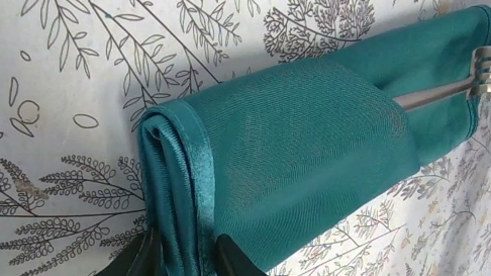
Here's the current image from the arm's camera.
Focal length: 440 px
<question>With 20 cm more along my pointing direction, would I still be short of the fork at pixel (458, 88)?
1. Yes 2. No</question>
<answer>2</answer>
<question>With 4 cm more along my pointing direction, would I still be short of the case at pixel (295, 169)?
1. Yes 2. No</question>
<answer>2</answer>
<question>What left-right shift would put the TCP in line with the fork at pixel (458, 88)?
1. 15.5 cm to the right 2. 15.5 cm to the left</question>
<answer>1</answer>
<question>Is the case at pixel (295, 169) left or right of the robot hand?
1. left 2. right</question>
<answer>2</answer>
